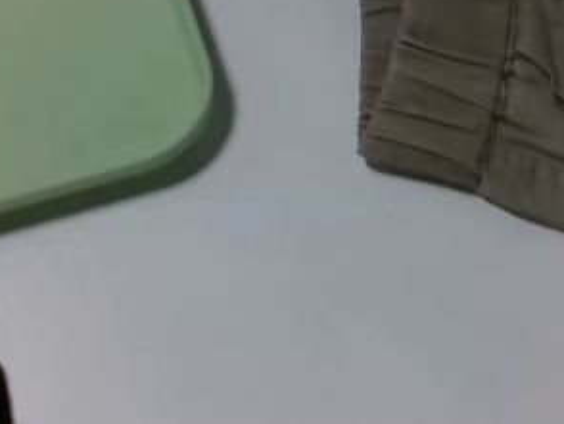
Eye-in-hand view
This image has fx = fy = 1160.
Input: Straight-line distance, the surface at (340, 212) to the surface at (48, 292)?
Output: 9.7 cm
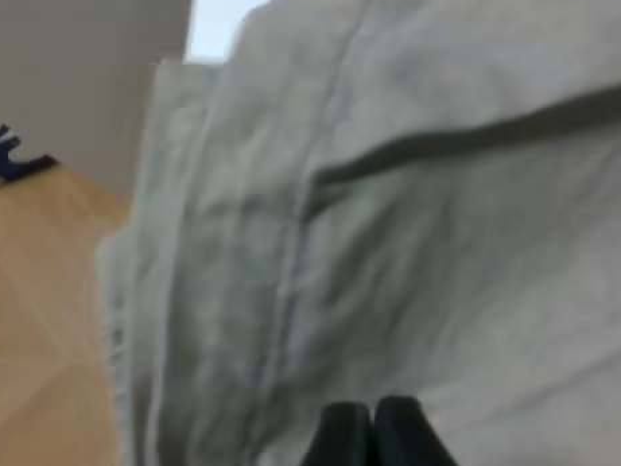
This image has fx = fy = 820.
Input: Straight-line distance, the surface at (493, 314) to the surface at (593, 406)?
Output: 2.7 cm
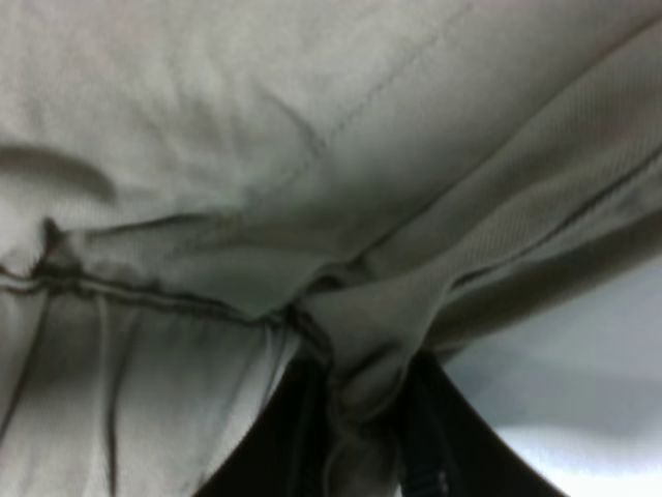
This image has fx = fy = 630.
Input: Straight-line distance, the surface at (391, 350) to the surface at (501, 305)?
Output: 1.9 cm
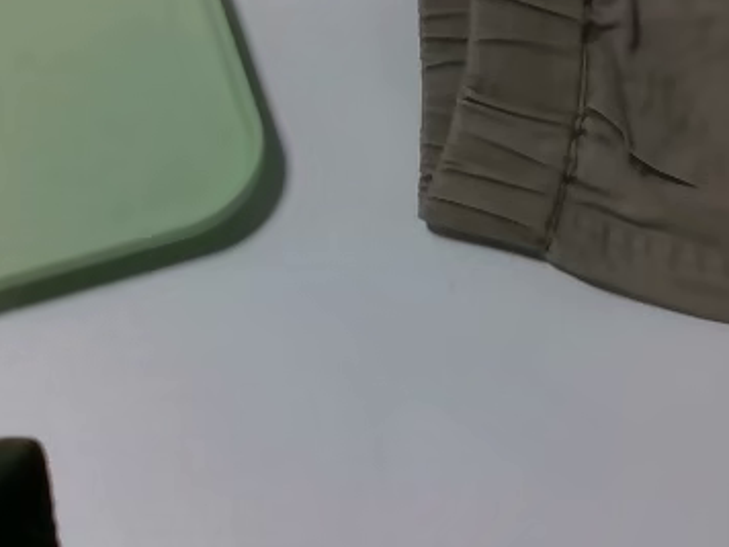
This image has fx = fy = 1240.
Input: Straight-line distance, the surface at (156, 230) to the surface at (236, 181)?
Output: 3.0 cm
